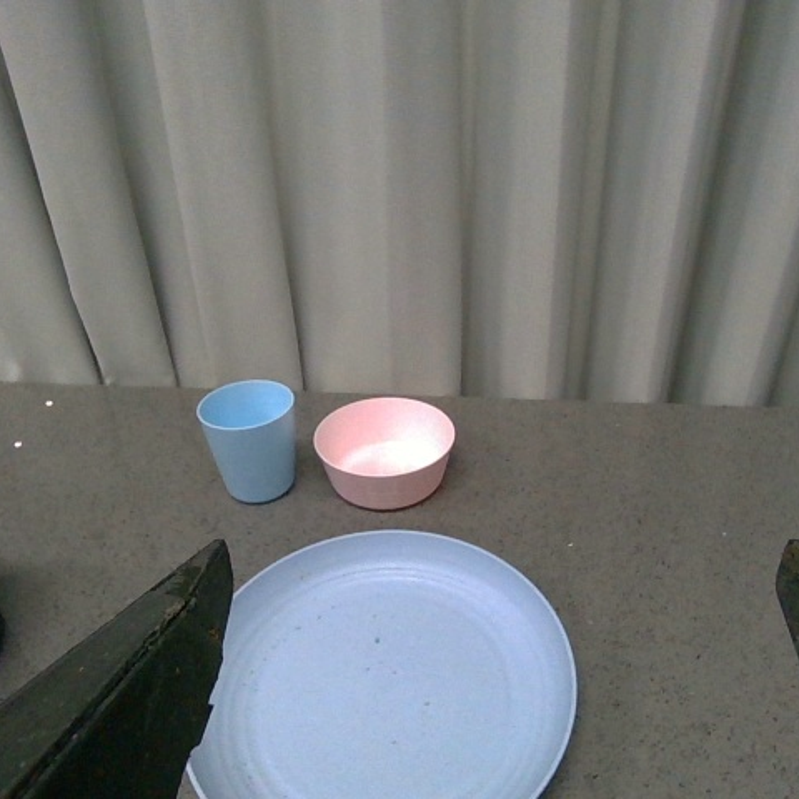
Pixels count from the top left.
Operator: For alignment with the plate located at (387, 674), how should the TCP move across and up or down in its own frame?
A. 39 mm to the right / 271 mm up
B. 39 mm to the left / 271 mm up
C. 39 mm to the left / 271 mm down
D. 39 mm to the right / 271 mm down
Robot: C
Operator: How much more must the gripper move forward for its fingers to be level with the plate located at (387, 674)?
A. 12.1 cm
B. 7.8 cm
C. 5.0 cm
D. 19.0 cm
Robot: D
